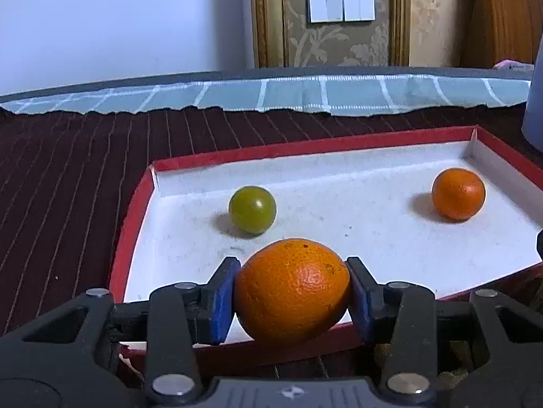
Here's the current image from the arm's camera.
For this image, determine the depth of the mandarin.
Its depth is about 276 millimeters.

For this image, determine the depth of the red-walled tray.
Its depth is about 260 millimeters.

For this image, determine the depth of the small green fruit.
Its depth is about 274 millimeters.

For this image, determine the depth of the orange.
Its depth is about 117 millimeters.

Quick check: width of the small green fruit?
I'd put it at 34 millimeters.

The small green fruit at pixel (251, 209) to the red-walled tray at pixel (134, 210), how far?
About 82 millimeters, straight-line.

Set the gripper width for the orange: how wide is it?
Roughly 39 millimeters.

